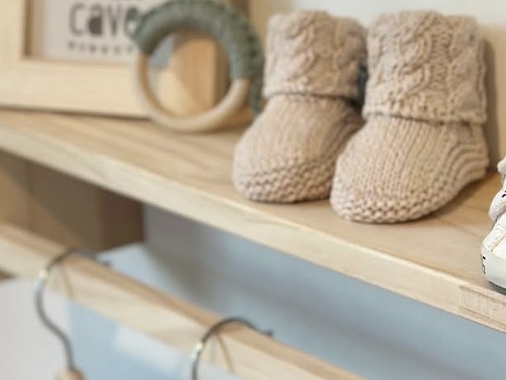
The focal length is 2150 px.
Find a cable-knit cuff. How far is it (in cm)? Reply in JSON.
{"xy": [426, 67], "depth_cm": 104.0}
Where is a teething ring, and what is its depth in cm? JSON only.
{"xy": [220, 33], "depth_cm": 115.3}
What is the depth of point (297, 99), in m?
1.074
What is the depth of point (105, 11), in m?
1.221
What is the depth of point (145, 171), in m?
1.108
